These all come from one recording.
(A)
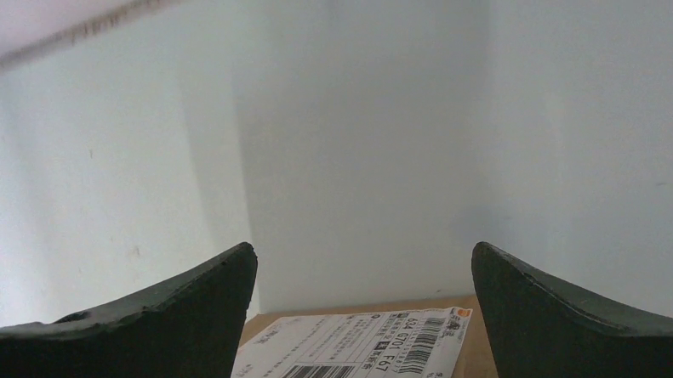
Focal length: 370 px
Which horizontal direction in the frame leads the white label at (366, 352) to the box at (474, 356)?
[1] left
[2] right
2
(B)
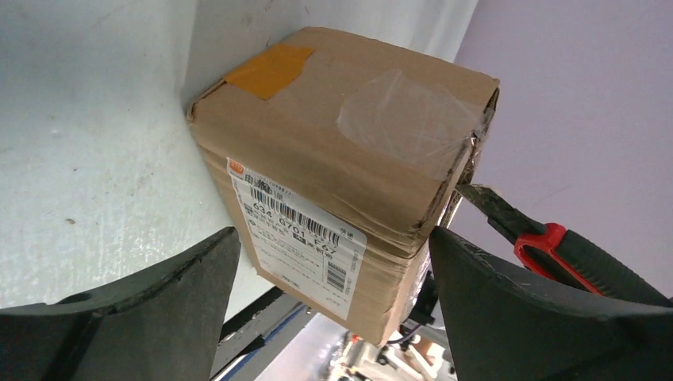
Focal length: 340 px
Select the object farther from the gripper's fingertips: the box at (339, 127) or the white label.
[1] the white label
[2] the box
2
